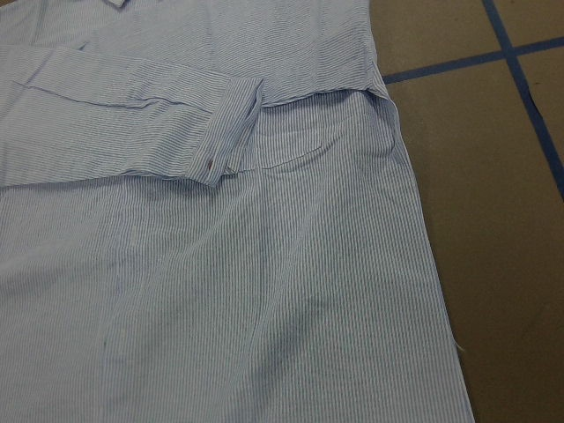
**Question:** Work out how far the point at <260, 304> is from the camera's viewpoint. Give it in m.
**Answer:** about 0.333 meters

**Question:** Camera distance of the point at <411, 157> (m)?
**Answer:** about 0.354 meters

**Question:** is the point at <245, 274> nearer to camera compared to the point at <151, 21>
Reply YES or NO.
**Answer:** YES

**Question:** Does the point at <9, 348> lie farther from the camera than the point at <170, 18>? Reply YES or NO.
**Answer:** NO

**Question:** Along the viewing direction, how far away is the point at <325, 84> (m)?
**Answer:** about 0.384 meters

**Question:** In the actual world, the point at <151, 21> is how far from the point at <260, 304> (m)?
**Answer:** about 0.351 meters

